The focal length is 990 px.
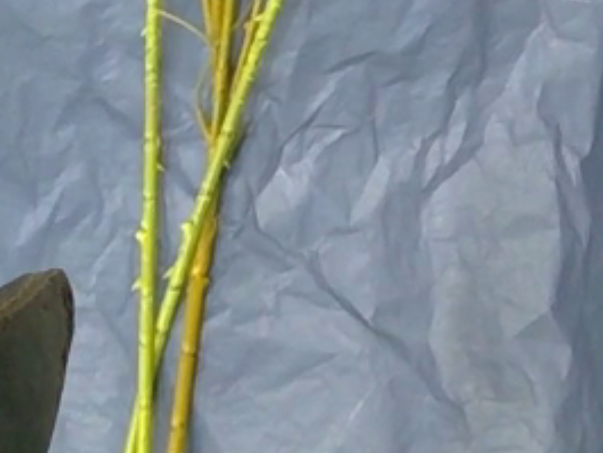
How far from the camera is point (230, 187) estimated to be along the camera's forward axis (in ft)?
1.20

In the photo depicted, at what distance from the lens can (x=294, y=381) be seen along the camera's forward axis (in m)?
0.34

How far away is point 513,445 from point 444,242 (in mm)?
66

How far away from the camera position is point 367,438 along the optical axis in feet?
1.07

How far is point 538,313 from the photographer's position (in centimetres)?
29.8

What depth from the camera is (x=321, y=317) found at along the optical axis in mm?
342

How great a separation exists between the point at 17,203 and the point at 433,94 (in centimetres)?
18.2

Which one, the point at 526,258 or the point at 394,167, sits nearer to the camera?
the point at 526,258

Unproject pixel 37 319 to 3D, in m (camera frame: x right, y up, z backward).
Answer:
(-0.036, -0.013, -0.139)

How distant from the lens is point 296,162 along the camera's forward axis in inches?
13.90

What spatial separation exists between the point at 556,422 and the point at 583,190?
2.73 inches

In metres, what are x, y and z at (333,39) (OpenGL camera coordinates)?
(0.012, 0.068, -0.356)

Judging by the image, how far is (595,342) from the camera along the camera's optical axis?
274mm

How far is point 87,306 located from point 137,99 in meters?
0.08

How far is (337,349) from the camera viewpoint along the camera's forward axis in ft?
1.11

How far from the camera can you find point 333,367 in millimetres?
337

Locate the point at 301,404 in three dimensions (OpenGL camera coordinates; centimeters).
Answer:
(0.1, -6.1, -34.1)

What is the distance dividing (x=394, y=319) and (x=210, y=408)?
3.05 inches

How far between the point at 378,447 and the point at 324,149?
0.340ft
